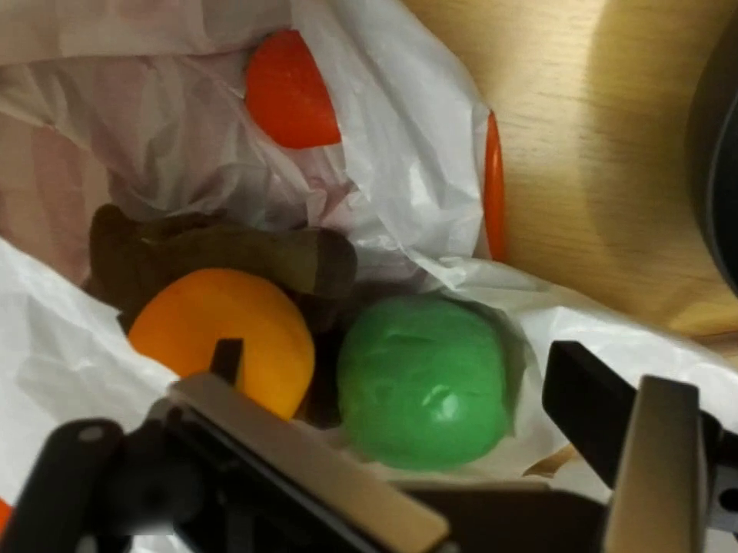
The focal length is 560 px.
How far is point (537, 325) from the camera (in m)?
0.197
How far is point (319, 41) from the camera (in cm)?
18.6
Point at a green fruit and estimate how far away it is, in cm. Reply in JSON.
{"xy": [423, 391], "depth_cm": 22.7}
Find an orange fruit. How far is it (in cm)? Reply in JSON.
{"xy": [197, 316], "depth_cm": 20.6}
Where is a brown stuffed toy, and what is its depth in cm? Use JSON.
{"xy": [228, 245], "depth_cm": 24.1}
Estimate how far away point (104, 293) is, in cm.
25.1
